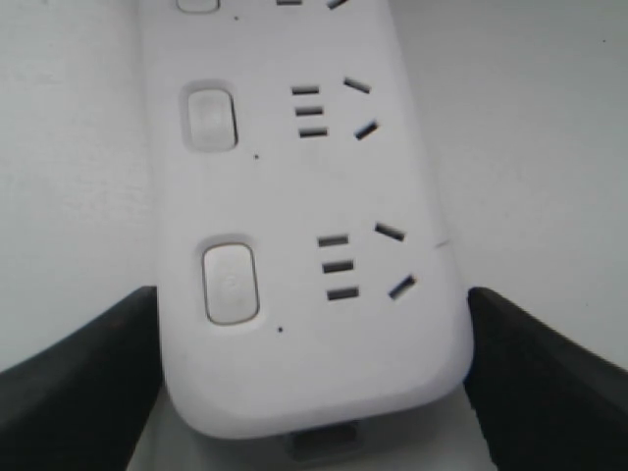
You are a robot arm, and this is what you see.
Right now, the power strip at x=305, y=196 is 0.04m from the gripper tips.
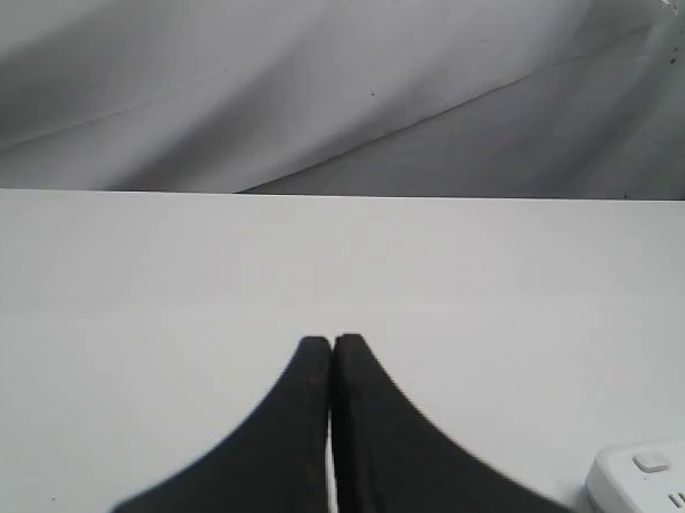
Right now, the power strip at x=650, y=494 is 0.25m from the gripper tips.
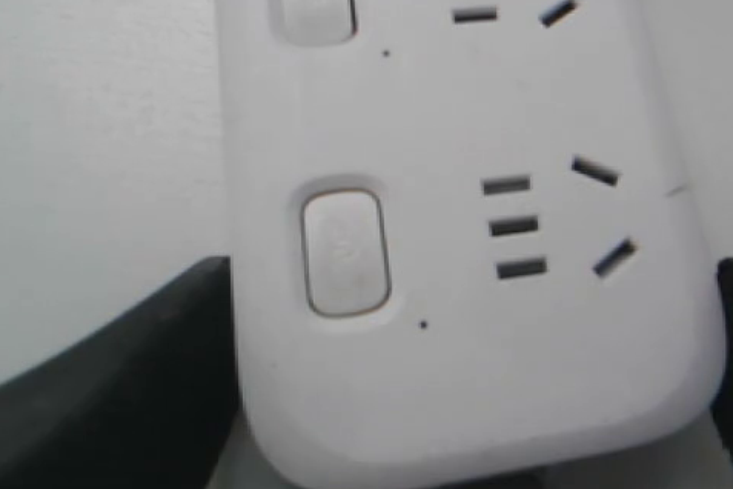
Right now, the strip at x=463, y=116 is 0.04m from the gripper tips.
